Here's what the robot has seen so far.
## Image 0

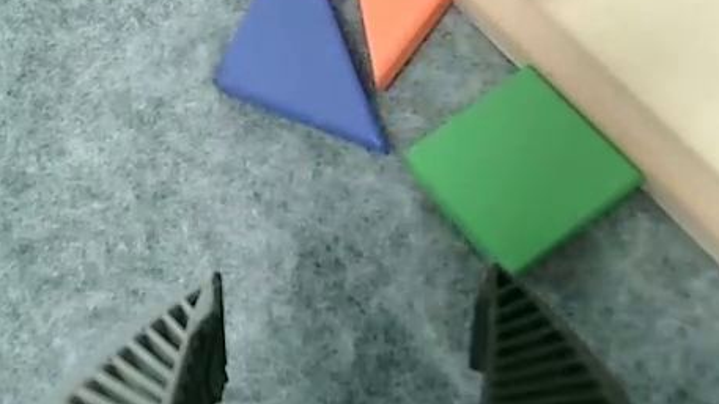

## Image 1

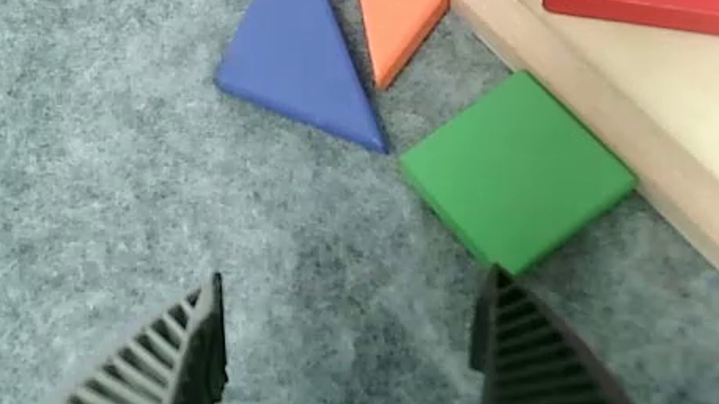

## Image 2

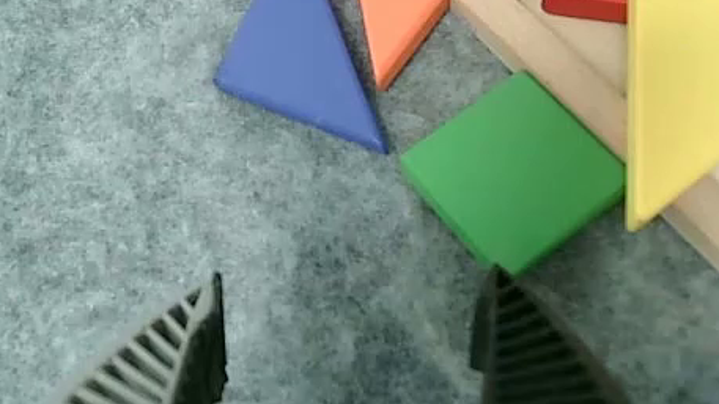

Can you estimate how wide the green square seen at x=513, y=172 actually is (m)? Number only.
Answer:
0.036
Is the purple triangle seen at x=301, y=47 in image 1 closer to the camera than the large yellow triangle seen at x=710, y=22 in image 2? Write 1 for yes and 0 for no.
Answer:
0
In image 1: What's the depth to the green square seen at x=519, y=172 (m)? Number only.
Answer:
0.153
